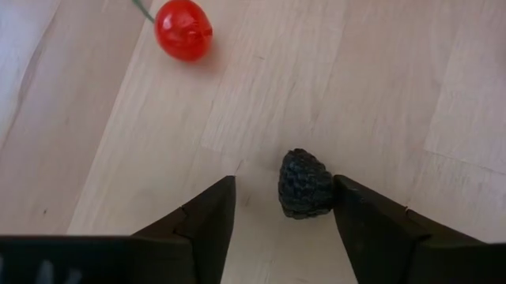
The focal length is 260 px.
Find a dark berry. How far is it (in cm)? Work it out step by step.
Location: (305, 184)
Opposite edges: (305, 151), (305, 218)
Size in pixels = 218 − 151 = 67 px
True size ≈ 2.6 cm
Distance = focal length × true size ÷ size in pixels = 260 × 2.6 ÷ 67 = 10.1 cm
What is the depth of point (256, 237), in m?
0.11
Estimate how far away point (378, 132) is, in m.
0.11
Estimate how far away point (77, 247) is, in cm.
3.5
